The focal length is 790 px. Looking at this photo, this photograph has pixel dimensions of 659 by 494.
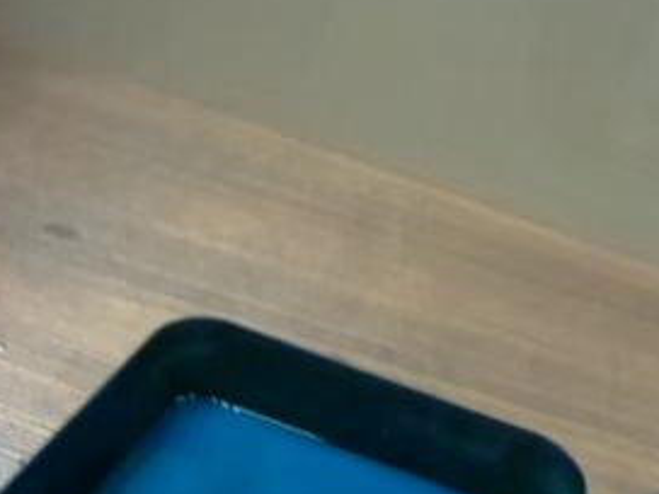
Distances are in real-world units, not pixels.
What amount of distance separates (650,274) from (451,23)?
0.791ft

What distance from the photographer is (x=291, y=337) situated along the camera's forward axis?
1.386ft

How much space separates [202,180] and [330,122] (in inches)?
5.07

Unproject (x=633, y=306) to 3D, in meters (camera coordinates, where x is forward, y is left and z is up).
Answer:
(0.528, -0.214, -0.042)

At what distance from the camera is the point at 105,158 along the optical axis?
55.6cm

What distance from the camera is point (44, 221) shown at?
471mm

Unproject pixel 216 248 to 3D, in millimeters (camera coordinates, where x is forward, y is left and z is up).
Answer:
(486, 65, -1)

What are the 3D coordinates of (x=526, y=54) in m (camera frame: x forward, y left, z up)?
(0.560, -0.144, 0.140)

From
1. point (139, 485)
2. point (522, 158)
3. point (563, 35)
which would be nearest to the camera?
point (139, 485)

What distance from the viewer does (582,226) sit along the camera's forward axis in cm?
60.2

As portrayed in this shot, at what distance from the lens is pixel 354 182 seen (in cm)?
60.5

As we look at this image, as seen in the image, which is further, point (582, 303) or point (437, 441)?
point (582, 303)

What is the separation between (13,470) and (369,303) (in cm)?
21.5

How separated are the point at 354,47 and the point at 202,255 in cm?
22.2

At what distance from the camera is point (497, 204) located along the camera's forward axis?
618 millimetres

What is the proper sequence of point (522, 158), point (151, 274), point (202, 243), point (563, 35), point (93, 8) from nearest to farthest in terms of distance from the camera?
point (151, 274)
point (202, 243)
point (563, 35)
point (522, 158)
point (93, 8)

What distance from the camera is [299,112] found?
64.1 cm

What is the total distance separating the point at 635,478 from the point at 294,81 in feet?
1.30

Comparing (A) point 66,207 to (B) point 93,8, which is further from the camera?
(B) point 93,8

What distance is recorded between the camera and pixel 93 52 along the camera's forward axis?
2.227 ft

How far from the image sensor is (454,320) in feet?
1.53

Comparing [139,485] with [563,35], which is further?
[563,35]

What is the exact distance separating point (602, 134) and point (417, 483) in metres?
0.34
